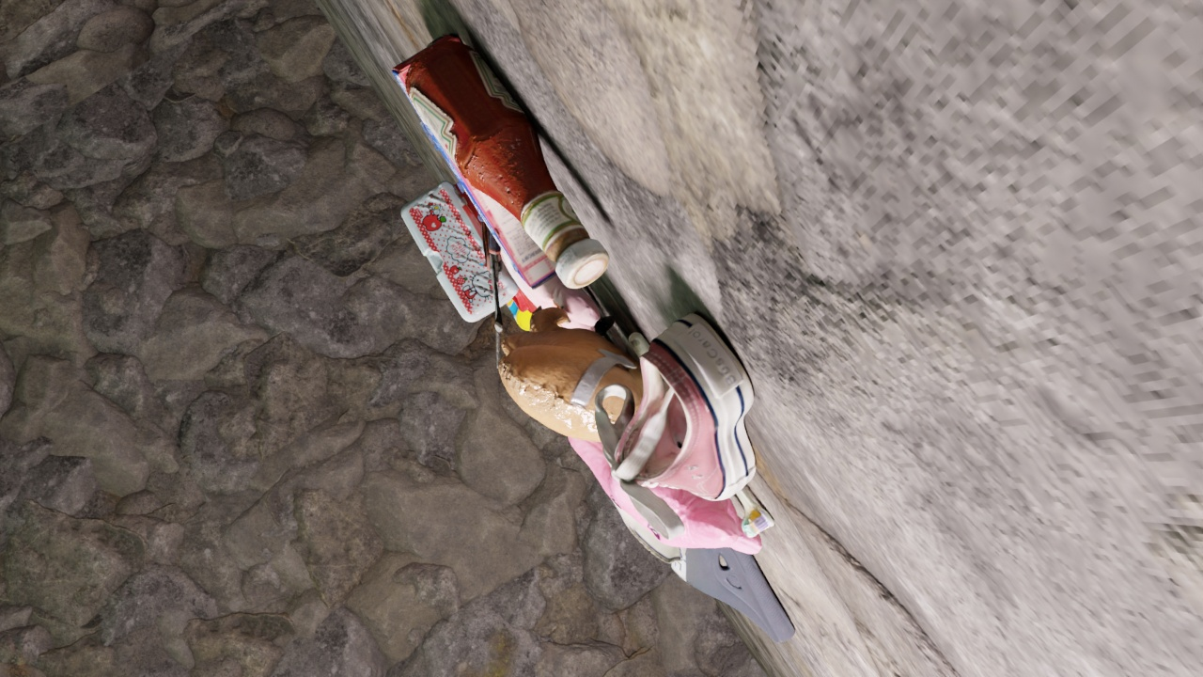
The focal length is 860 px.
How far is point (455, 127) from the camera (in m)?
0.684
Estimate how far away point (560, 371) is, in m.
0.722
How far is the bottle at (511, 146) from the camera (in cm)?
58.2
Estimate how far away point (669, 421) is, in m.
0.511
